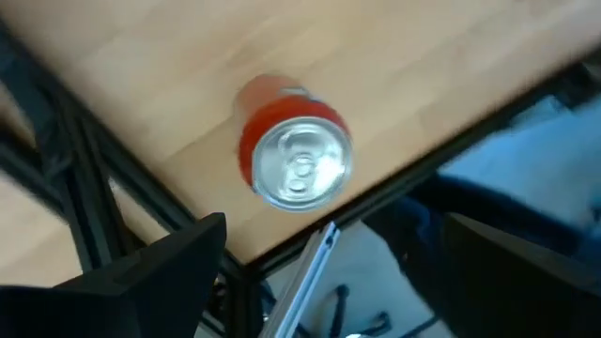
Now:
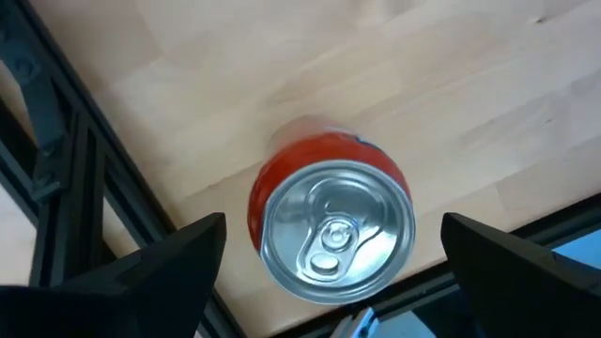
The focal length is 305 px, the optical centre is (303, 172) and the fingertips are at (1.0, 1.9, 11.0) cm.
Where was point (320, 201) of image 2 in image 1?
[287, 146]
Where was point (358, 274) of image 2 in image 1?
[320, 190]
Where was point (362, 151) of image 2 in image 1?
[312, 108]
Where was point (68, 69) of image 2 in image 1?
[39, 61]
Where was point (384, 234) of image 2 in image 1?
[332, 162]
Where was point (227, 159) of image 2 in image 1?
[201, 119]
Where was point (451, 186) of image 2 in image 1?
[382, 118]
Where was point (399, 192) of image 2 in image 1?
[338, 133]
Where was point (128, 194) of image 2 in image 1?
[121, 164]
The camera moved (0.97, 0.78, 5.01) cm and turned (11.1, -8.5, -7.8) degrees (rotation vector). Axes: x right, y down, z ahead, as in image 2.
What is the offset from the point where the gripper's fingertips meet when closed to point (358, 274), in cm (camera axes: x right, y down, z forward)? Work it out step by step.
Match in image 1: (320, 190)
Lens distortion: small
With the camera's turn undone = (320, 190) rotated by (-11.1, 8.5, 7.8) degrees = (360, 257)
Parallax in y = 257 - 274 = -17 px
Pixels from centre = 257 - 172 = 85 px
Depth = (focal length · move down - pixels from centre · move ahead) / parallax = (305 · 0.78 - 85 · 5.01) / (-17) = (237.9 - 425.85) / (-17) = -187.95 / (-17) = 11.1 cm
Right of the camera = (x - centre x) · depth / focal length = (358 - 303) · 11.1 / 305 = 2.0 cm
Down from the camera = (y - centre y) · depth / focal length = (274 - 172) · 11.1 / 305 = 3.7 cm
Offset = (right, down, depth) - fingertips = (2.0, 3.7, 11.1) - (1.0, 1.9, 11.0) = (1.0, 1.8, 0.1) cm
Between the fingers? maybe
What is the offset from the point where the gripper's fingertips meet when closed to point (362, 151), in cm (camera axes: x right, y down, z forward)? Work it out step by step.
Match in image 1: (312, 108)
Lens distortion: small
With the camera's turn undone = (312, 108) rotated by (-11.1, 8.5, 7.8) degrees = (362, 172)
Parallax in y = 172 - 151 = 21 px
Pixels from centre = 172 - 172 = 0 px
Depth = (focal length · move down - pixels from centre · move ahead) / parallax = (305 · 0.78 - 0 · 5.01) / 21 = (237.9 - 0) / 21 = 237.9 / 21 = 11.3 cm
Right of the camera = (x - centre x) · depth / focal length = (362 - 303) · 11.3 / 305 = 2.2 cm
Down from the camera = (y - centre y) · depth / focal length = (151 - 172) · 11.3 / 305 = -0.8 cm
Offset = (right, down, depth) - fingertips = (2.2, -0.8, 11.3) - (1.0, 1.9, 11.0) = (1.2, -2.7, 0.3) cm
Between the fingers? no
